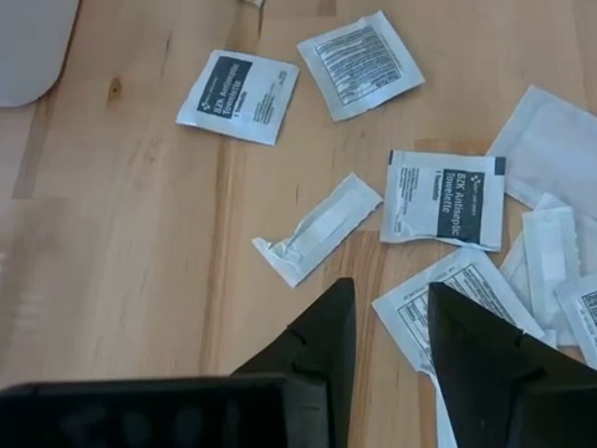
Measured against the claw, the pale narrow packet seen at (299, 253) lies left.
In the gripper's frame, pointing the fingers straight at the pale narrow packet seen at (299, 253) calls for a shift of 39 mm to the left and 23 mm down.
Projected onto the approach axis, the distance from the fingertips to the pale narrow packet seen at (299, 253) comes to 82 mm.
